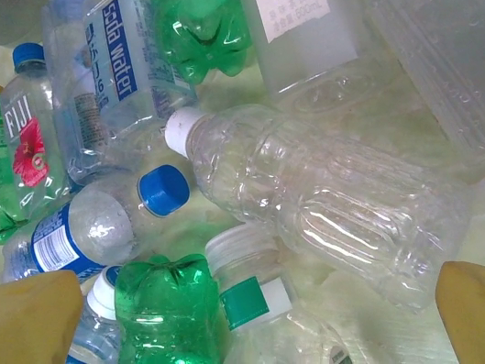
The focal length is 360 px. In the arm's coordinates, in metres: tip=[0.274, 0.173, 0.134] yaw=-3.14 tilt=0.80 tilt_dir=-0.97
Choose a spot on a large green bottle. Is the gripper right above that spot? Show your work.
Large green bottle: pixel (166, 300)
Spot straight below the gripper: (333, 258)
Error right in the picture ≈ -0.099 m
Error up in the picture ≈ -0.026 m
Picture right, in the arm's axes = (cos(yaw), sin(yaw)) = (cos(-3.14), sin(-3.14)) = (-1.000, -0.002)
Picture up, in the arm's axes = (-sin(yaw), cos(yaw)) = (0.002, -1.000)
Move = error right · picture right + error up · picture up = -0.099 · (-1.000, -0.002) + (-0.026) · (0.002, -1.000) = (0.099, 0.026) m
Target = tip + move = (0.274, 0.173) + (0.099, 0.026) = (0.373, 0.199) m
Distance to move = √(0.099² + 0.026²) = 0.102 m
Lined up (within 0.02 m)? 0.102 ≥ 0.02, so no
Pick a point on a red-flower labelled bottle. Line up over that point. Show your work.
Red-flower labelled bottle: pixel (41, 184)
Spot straight below the gripper: (333, 258)
Error right in the picture ≈ -0.223 m
Error up in the picture ≈ 0.045 m
Picture right, in the arm's axes = (cos(yaw), sin(yaw)) = (cos(-3.14), sin(-3.14)) = (-1.000, -0.002)
Picture up, in the arm's axes = (-sin(yaw), cos(yaw)) = (0.002, -1.000)
Move = error right · picture right + error up · picture up = -0.223 · (-1.000, -0.002) + 0.045 · (0.002, -1.000) = (0.223, -0.045) m
Target = tip + move = (0.274, 0.173) + (0.223, -0.045) = (0.497, 0.128) m
Distance to move = √(0.223² + (-0.045)²) = 0.227 m
Lined up before the move (within 0.02 m)? 0.227 ≥ 0.02, so no
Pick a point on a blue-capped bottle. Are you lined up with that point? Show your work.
Blue-capped bottle: pixel (113, 221)
Spot straight below the gripper: (333, 258)
Error right in the picture ≈ -0.146 m
Error up in the picture ≈ 0.017 m
Picture right, in the arm's axes = (cos(yaw), sin(yaw)) = (cos(-3.14), sin(-3.14)) = (-1.000, -0.002)
Picture up, in the arm's axes = (-sin(yaw), cos(yaw)) = (0.002, -1.000)
Move = error right · picture right + error up · picture up = -0.146 · (-1.000, -0.002) + 0.017 · (0.002, -1.000) = (0.146, -0.017) m
Target = tip + move = (0.274, 0.173) + (0.146, -0.017) = (0.420, 0.156) m
Distance to move = √(0.146² + (-0.017)²) = 0.147 m
Lined up (within 0.02 m)? 0.147 ≥ 0.02, so no
